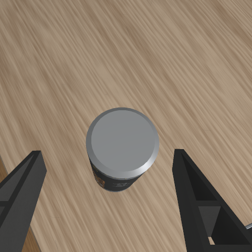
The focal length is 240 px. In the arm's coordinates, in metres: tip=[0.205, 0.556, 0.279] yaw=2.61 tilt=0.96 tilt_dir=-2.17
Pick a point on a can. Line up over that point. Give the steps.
Can: pixel (121, 147)
Spot straight below the gripper: (105, 191)
Gap right in the picture ≈ 0.009 m
Gap up in the picture ≈ 0.019 m
Picture right, in the arm's axes = (cos(yaw), sin(yaw)) = (cos(2.61), sin(2.61)) = (-0.862, 0.507)
Picture up, in the arm's axes = (-sin(yaw), cos(yaw)) = (-0.507, -0.862)
Move = gap right × picture right + gap up × picture up = 0.009 × (-0.862, 0.507) + 0.019 × (-0.507, -0.862) = (-0.017, -0.012) m
Target = tip + move = (0.205, 0.556) + (-0.017, -0.012) = (0.188, 0.544) m
Length of the move = √((-0.017)² + (-0.012)²) = 0.021 m
Lined up to begin with (within 0.02 m)? 0.021 ≥ 0.02, so no
